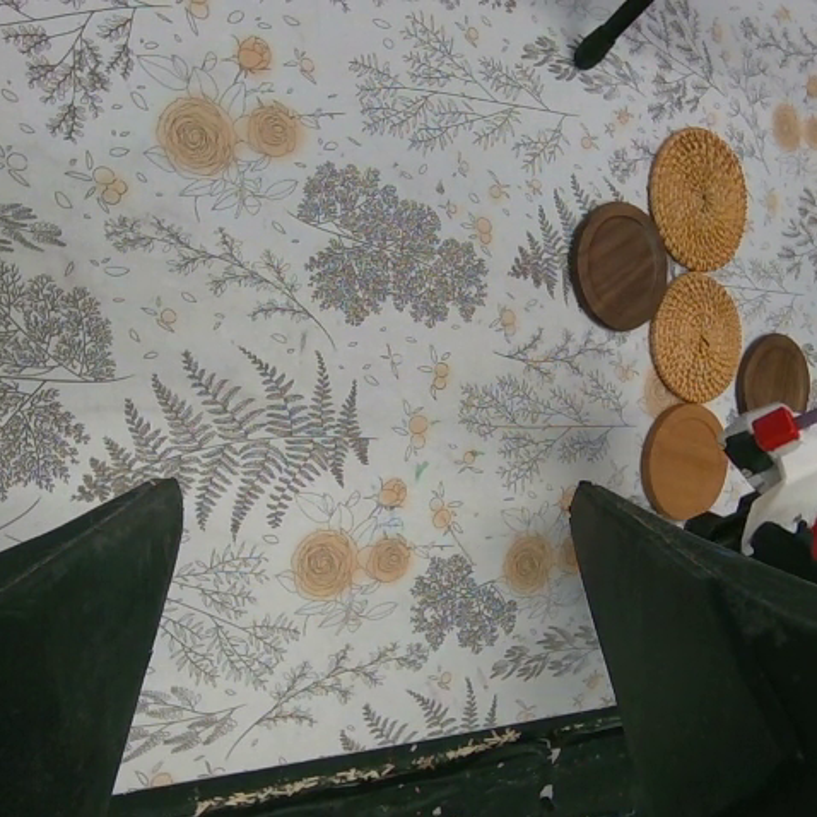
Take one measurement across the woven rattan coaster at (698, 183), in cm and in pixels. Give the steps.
Actual span ≈ 10.7 cm
Opposite edges: (698, 129), (698, 270)
Span in the image = 270 - 129 = 141 px
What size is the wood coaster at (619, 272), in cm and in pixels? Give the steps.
Actual span ≈ 8.9 cm
Opposite edges: (620, 202), (620, 330)
Span in the image = 330 - 202 = 128 px
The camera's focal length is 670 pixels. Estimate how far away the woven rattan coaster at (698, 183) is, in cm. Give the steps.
Depth = focal length × actual span / span in the image = 670 × 10.7 / 141 = 50.8 cm
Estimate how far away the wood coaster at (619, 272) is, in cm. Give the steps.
Depth = focal length × actual span / span in the image = 670 × 8.9 / 128 = 46.6 cm
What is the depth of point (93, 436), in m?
0.322
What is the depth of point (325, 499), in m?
0.379
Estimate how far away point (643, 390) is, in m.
0.491
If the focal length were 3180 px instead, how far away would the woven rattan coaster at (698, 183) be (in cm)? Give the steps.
Depth = focal length × actual span / span in the image = 3180 × 10.7 / 141 = 241.3 cm
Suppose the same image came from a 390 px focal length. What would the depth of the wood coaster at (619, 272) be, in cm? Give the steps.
Depth = focal length × actual span / span in the image = 390 × 8.9 / 128 = 27.1 cm
